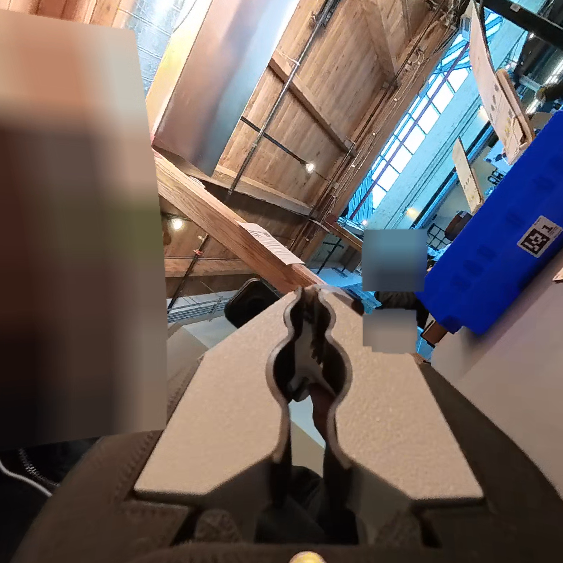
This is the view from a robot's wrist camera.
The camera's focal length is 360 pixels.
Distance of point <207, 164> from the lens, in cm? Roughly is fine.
Point <207, 164> sits about 272 cm away.

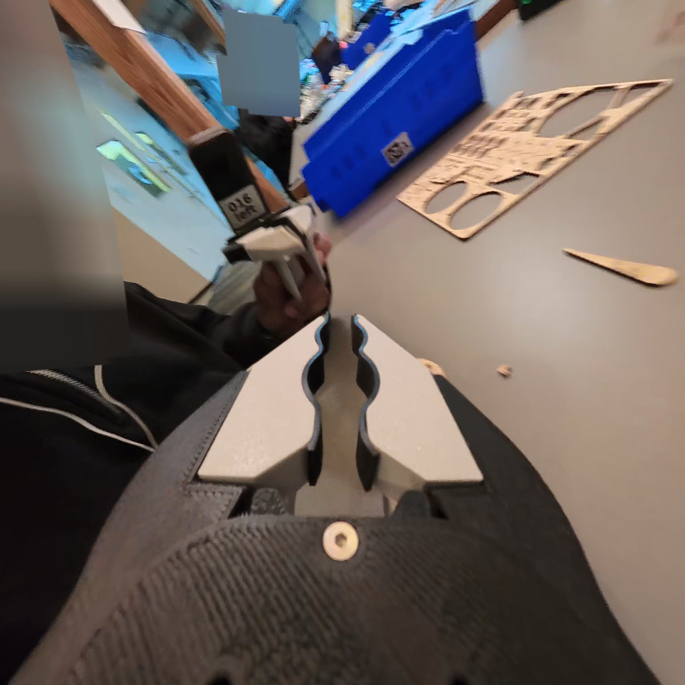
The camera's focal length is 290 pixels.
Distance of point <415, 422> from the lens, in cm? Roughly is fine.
Point <415, 422> sits about 8 cm away.

